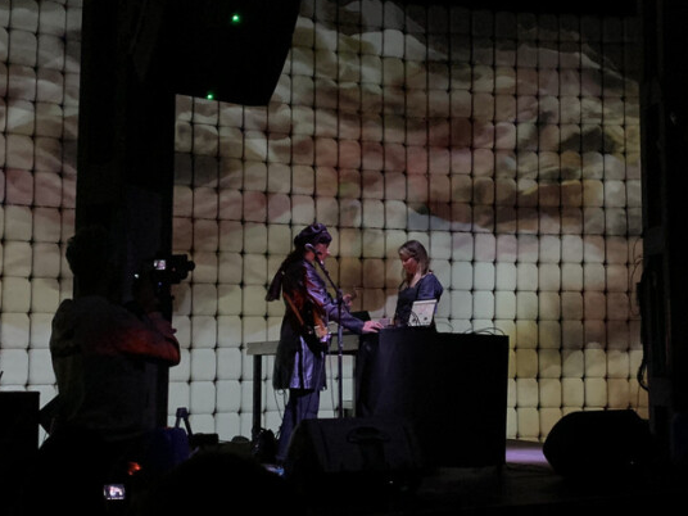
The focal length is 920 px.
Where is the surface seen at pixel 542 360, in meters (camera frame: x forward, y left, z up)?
(6.31, -1.38, -0.71)

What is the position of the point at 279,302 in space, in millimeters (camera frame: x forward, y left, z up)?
(6143, 422, -292)

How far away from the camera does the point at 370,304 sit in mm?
6262

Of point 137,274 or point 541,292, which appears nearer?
point 137,274

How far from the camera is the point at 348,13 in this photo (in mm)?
6477

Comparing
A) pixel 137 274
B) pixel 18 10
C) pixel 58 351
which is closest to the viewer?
pixel 58 351

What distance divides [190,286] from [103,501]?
3.34 metres

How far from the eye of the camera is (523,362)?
6.32m

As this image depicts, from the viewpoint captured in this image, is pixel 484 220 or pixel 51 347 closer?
pixel 51 347

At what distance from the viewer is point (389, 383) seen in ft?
13.1

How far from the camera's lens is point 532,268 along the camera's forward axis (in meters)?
6.43

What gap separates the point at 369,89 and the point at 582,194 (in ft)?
5.56

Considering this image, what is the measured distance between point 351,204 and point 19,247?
211cm

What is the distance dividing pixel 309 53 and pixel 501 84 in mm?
1399

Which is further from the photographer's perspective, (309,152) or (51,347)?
(309,152)

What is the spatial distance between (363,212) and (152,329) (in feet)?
11.7

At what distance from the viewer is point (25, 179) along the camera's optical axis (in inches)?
216

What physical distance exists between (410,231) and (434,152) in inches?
23.9

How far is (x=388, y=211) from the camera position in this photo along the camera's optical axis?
251 inches

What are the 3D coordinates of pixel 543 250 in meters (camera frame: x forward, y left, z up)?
(6.45, -1.41, 0.05)

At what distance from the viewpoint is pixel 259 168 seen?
20.2 ft

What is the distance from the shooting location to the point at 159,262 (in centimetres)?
338

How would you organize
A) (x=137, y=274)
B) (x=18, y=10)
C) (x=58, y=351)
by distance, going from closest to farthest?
(x=58, y=351), (x=137, y=274), (x=18, y=10)
